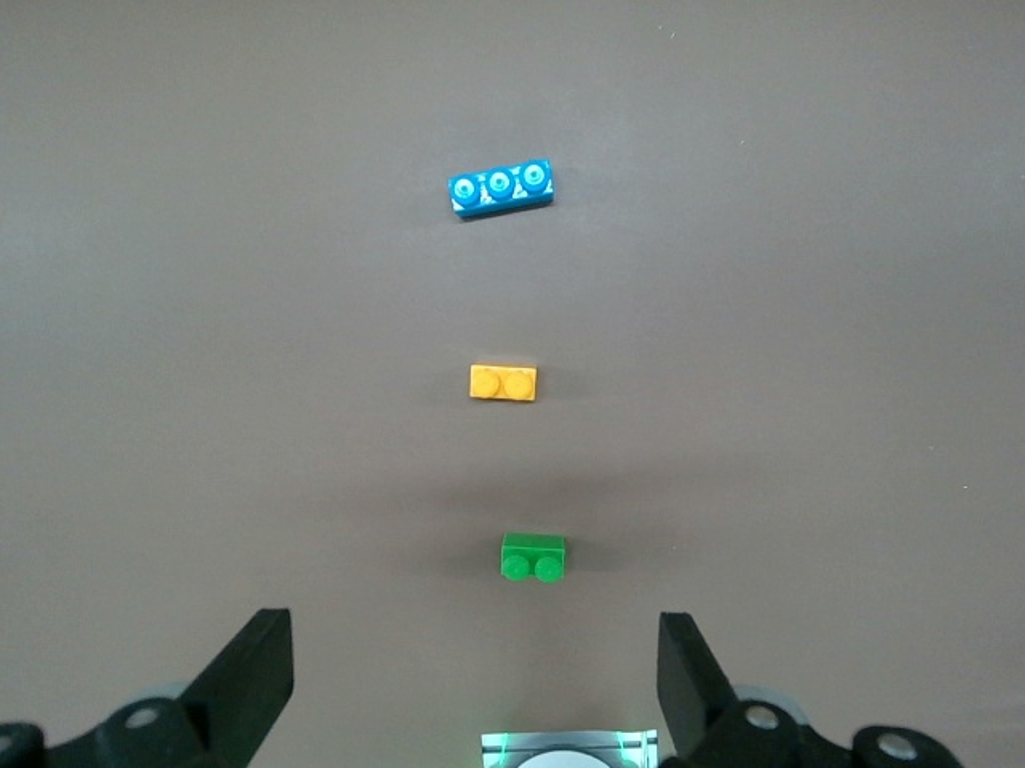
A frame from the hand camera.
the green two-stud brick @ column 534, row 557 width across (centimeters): 4.3
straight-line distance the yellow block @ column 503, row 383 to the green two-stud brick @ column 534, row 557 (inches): 7.0
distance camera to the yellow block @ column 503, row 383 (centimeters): 59.5
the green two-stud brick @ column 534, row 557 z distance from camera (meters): 0.618
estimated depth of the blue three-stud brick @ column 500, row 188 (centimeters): 56.6
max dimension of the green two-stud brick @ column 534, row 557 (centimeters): 6.6
